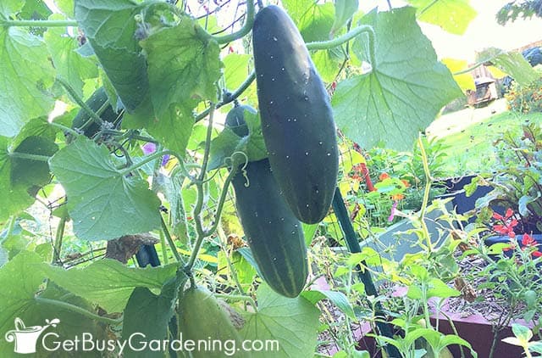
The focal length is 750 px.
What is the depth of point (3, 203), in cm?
85.4
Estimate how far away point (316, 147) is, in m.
0.595
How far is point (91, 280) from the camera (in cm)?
71.7
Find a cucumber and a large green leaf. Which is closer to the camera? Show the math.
Cucumber: pixel (295, 115), depth ≈ 59.8 cm
Large green leaf: pixel (393, 84), depth ≈ 74.7 cm
Compare the depths: 59.8 < 74.7
Answer: cucumber
